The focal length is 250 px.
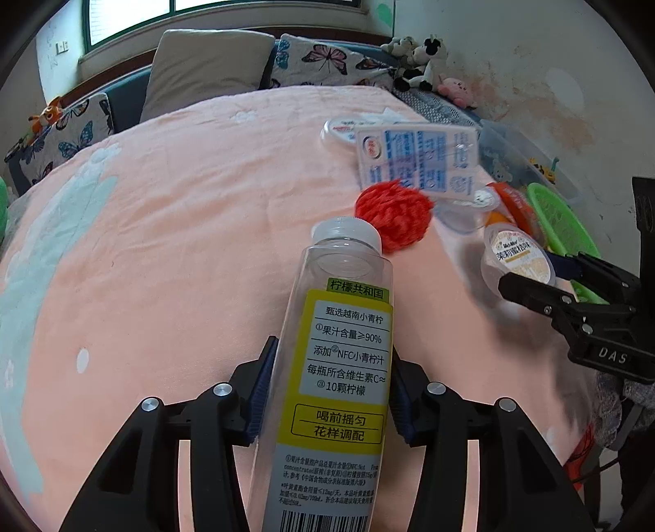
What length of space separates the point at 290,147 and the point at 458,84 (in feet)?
3.775

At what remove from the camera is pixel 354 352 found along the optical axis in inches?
3.31

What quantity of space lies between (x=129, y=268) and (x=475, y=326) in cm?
28.5

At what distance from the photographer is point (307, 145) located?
0.269m

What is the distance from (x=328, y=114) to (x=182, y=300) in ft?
1.089

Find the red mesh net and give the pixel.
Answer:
[395,219]

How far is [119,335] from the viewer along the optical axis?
135mm

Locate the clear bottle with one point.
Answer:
[344, 368]

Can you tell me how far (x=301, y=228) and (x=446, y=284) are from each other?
0.125 meters

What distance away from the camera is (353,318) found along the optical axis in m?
0.091

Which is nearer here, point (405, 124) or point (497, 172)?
point (405, 124)

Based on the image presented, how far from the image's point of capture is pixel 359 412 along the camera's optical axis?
0.074 meters

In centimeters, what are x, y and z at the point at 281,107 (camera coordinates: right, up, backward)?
(-7.2, 27.3, -33.0)

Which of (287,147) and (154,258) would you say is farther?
(287,147)

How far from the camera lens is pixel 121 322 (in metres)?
0.140

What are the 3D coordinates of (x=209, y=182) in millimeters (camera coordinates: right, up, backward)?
(-117, 96, -219)

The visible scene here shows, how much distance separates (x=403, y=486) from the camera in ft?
0.353

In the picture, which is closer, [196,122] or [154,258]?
[154,258]

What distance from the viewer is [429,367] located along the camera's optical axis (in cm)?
15.1
